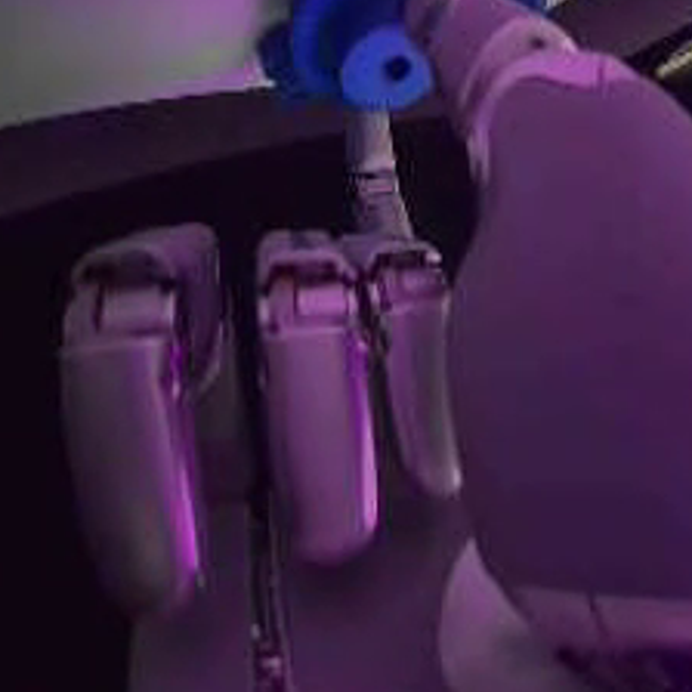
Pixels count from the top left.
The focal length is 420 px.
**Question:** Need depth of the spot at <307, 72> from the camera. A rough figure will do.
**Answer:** 5 inches.

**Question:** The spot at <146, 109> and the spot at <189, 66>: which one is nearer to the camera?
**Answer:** The spot at <189, 66>.

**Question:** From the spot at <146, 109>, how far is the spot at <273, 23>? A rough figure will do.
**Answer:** 3 inches.

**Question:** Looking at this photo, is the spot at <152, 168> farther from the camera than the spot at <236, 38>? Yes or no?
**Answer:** Yes.

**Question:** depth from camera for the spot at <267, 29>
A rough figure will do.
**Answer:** 5 inches.

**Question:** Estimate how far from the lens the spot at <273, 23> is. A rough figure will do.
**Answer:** 5 inches.

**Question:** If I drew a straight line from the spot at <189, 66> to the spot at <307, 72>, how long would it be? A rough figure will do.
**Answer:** 2 inches.

